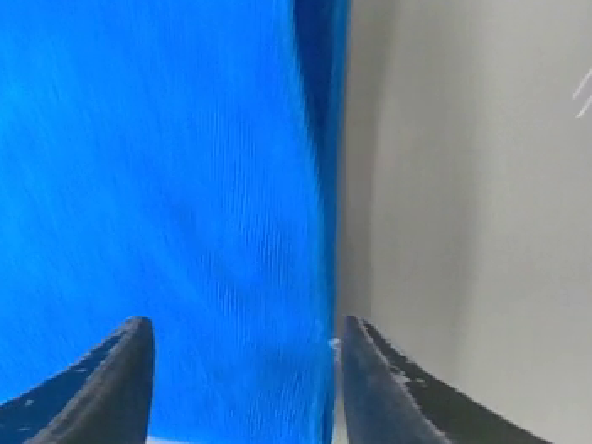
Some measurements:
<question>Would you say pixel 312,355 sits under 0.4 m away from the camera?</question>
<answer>yes</answer>
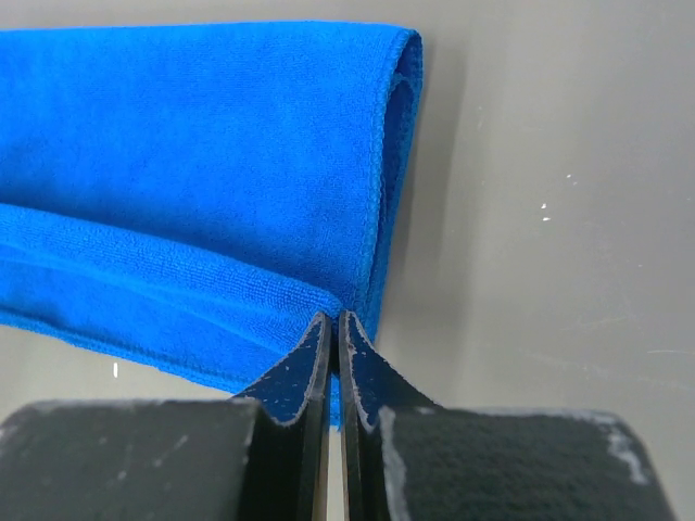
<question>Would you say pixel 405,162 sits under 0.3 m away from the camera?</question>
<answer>yes</answer>
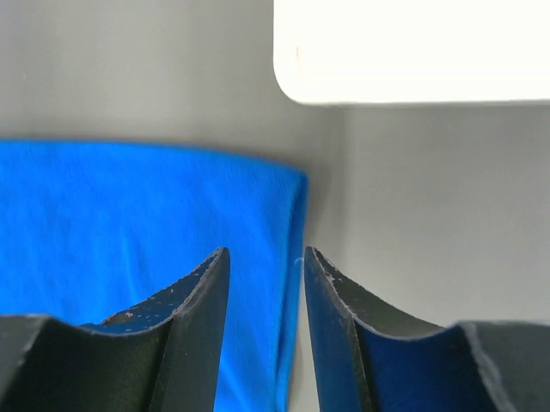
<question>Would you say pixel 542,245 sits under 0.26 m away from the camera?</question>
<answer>yes</answer>
